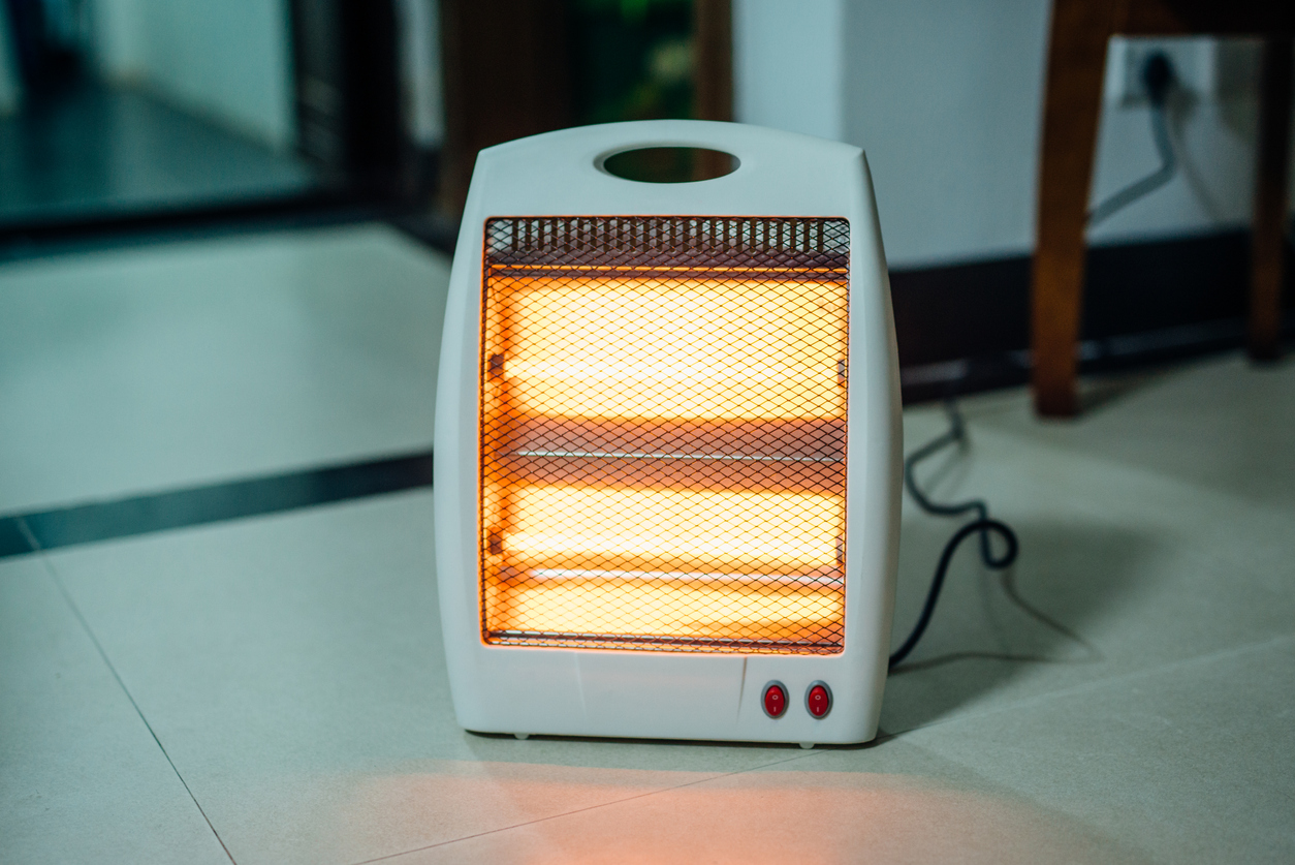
Q: 66 centimeters: is the space heater wider than that?
A: No
Q: I'm about to grab the white plastic heater housing. How wide is it? Reply in plain English.
A: That'd be about 26.7 centimeters.
